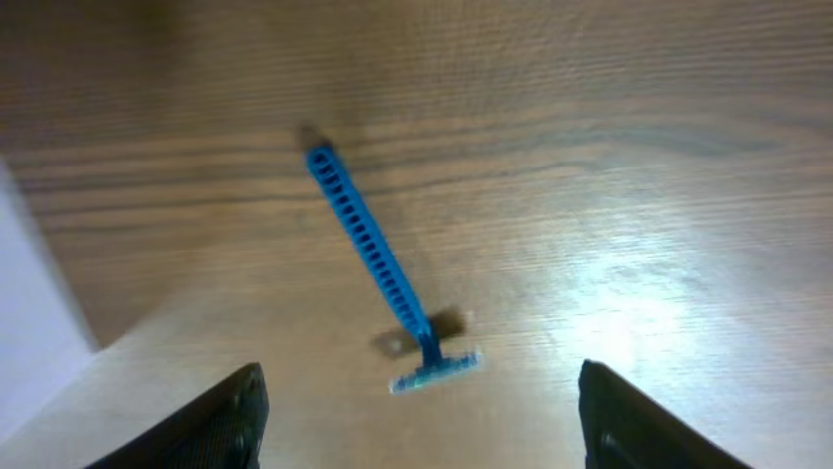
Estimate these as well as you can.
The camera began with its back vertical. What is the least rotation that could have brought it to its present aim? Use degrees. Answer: 67
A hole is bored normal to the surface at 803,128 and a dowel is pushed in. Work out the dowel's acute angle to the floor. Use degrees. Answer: 90
